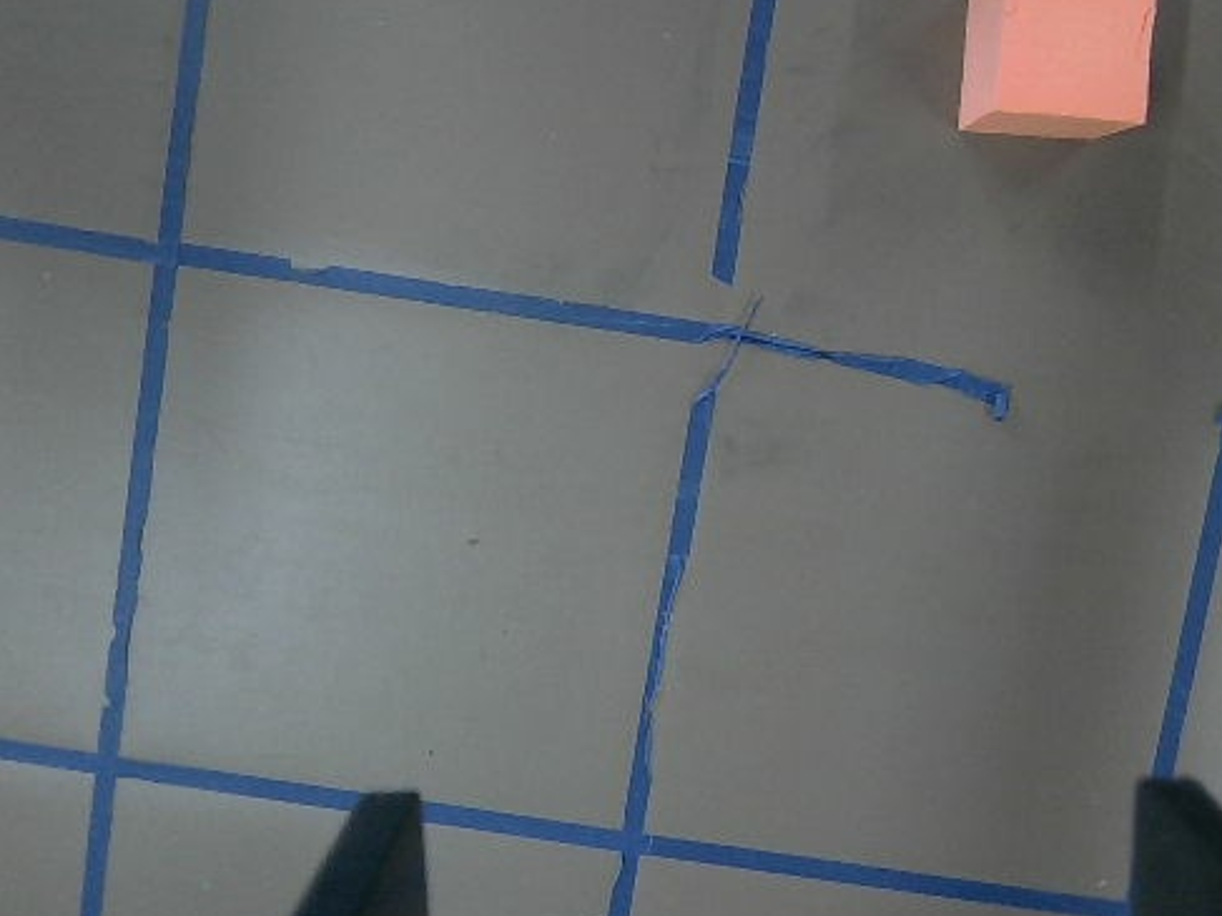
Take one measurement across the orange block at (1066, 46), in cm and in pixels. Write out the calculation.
Actual size: about 7.3 cm
Opposite edges: (967, 39), (1147, 52)
Size in the image = sqrt((1147 - 967)^2 + (52 - 39)^2) = 180 px
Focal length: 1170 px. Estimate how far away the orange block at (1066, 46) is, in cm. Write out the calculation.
Distance = focal length * actual size / size in the image = 1170 * 7.3 / 180 = 47.5 cm
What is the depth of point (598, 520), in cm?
52.8
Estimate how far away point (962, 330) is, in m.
0.521
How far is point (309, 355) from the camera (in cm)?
52.0
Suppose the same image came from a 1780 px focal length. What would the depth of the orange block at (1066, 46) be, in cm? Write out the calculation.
Distance = focal length * actual size / size in the image = 1780 * 7.3 / 180 = 72.2 cm
